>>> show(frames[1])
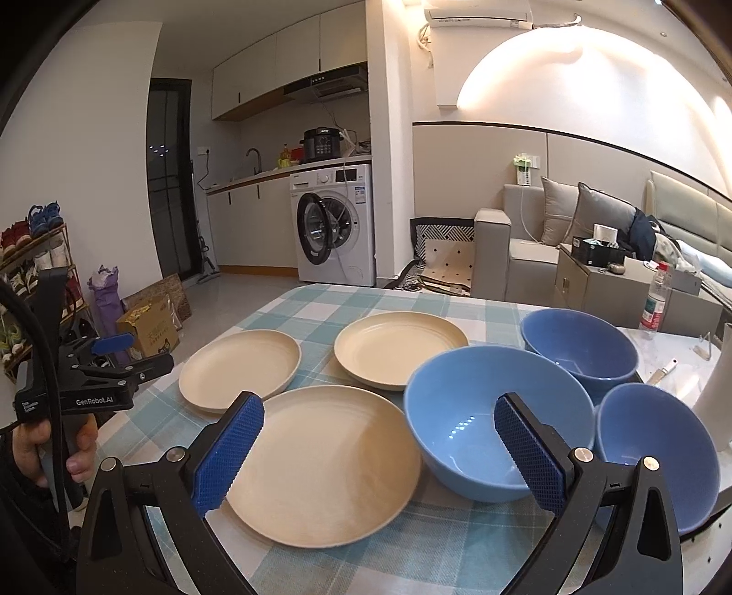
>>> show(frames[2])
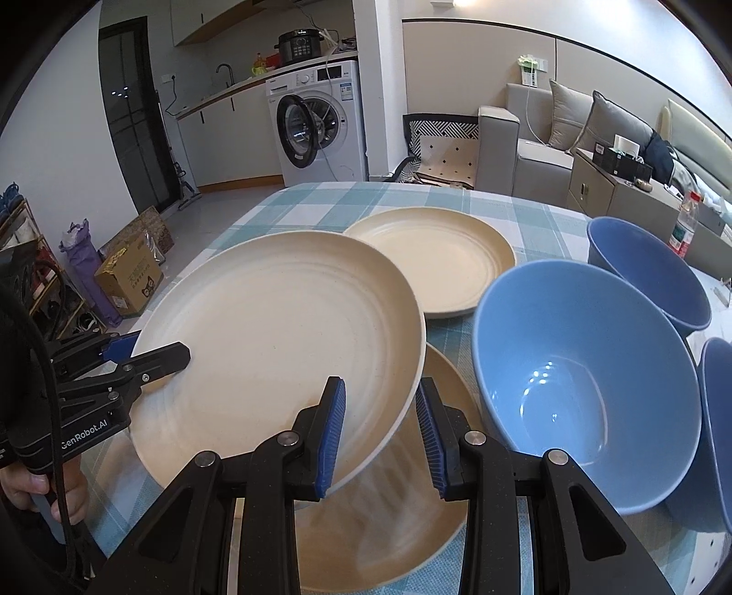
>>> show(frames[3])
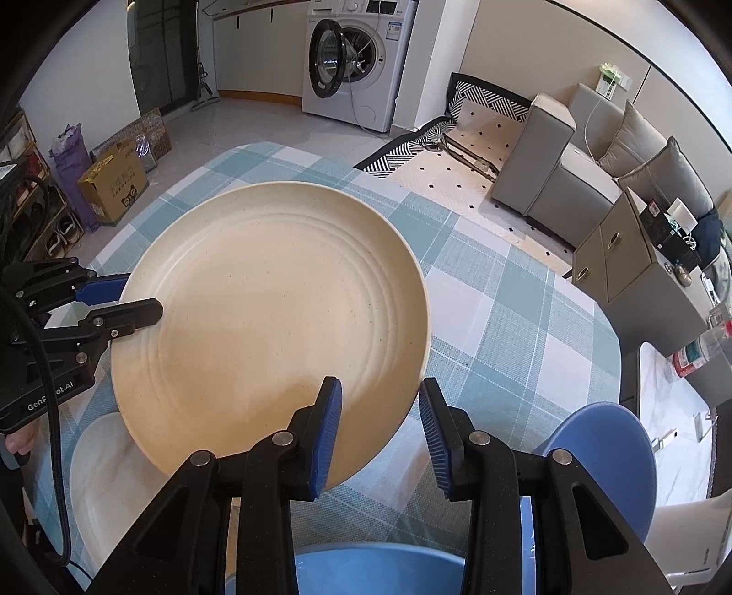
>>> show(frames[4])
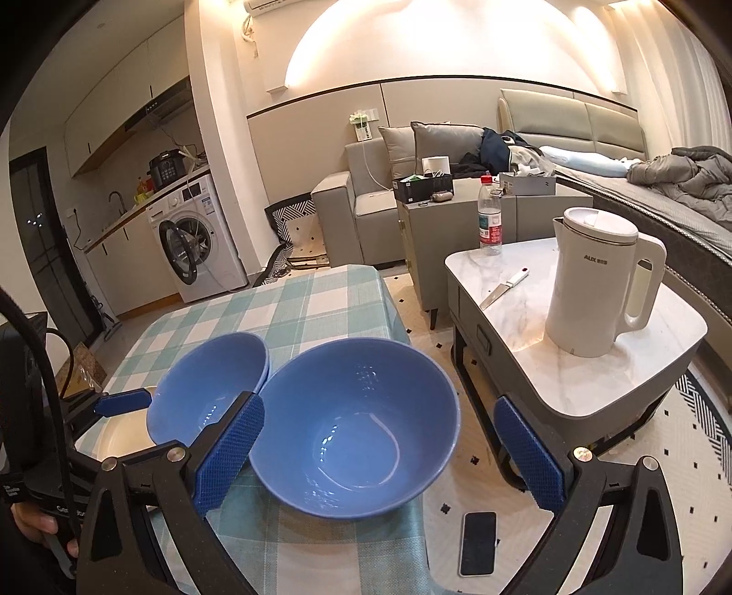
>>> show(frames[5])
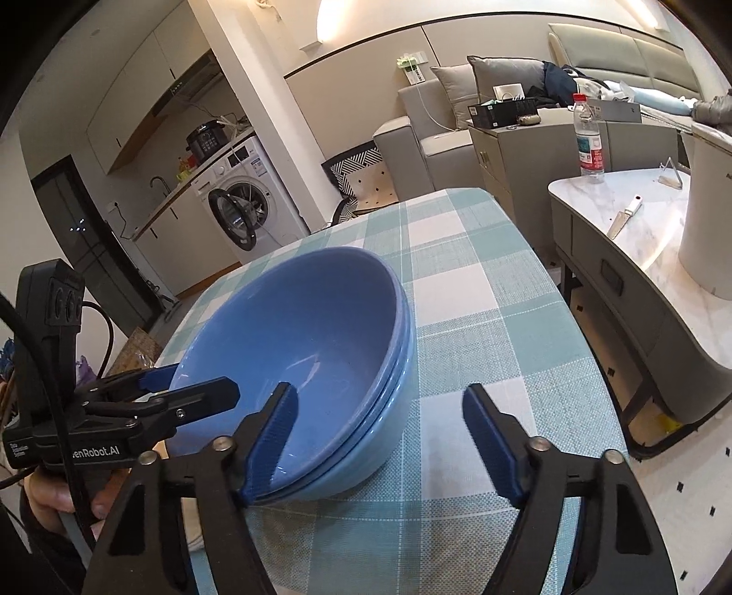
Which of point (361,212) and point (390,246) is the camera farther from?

Point (361,212)

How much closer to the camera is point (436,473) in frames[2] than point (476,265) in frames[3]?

0.8 ft

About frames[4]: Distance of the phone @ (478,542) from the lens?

Approximately 1.4 ft

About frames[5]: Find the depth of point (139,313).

Approximately 6.3 ft

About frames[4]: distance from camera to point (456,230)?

Approximately 2.7 ft

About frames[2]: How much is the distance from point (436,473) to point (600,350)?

Approximately 0.6 ft

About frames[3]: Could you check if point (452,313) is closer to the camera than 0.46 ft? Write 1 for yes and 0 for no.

0

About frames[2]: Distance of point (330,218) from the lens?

Approximately 1.4 ft

